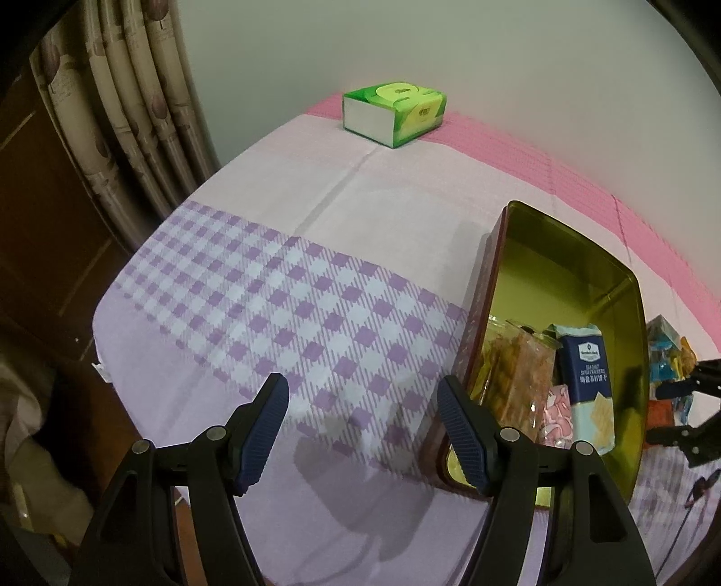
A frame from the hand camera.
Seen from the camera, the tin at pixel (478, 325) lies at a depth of 6.1 inches.
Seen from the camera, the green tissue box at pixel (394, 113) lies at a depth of 10.9 inches.
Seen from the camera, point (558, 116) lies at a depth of 11.4 inches.
